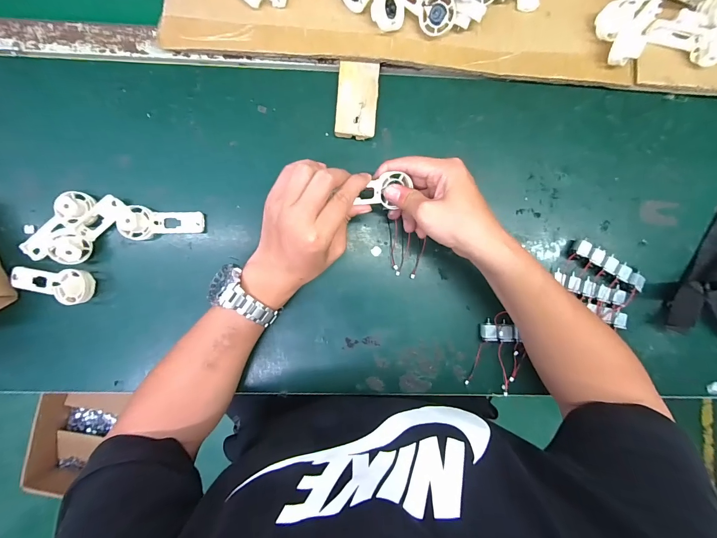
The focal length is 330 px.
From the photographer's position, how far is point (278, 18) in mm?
385

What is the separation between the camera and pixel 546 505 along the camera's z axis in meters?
0.234

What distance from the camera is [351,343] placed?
412mm

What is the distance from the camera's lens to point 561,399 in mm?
374

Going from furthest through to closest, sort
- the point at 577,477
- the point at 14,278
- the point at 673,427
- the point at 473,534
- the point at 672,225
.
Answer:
the point at 672,225 → the point at 14,278 → the point at 673,427 → the point at 577,477 → the point at 473,534

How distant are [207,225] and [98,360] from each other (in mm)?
213

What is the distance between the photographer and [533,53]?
401 millimetres

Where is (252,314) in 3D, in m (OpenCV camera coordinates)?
(-0.110, 0.048, 0.343)

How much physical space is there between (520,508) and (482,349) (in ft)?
0.654

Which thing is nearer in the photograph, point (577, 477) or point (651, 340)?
point (577, 477)

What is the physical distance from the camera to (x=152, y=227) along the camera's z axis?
39.0 cm

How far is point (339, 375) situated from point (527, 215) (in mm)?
312

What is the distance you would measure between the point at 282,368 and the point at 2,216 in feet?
1.274

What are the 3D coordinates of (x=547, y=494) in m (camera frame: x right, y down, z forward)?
(0.141, 0.168, 0.245)

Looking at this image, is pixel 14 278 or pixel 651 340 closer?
pixel 14 278

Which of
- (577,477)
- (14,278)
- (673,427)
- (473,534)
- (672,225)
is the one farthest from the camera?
(672,225)

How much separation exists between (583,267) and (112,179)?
23.19 inches

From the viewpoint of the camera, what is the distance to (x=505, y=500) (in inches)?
9.47

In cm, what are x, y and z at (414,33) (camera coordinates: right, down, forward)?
(6.6, -27.5, 38.4)

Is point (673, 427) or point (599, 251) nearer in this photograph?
point (673, 427)

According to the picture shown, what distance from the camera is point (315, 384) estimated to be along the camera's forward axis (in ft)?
1.352

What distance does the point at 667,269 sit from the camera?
0.424m

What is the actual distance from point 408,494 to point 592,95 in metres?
0.500
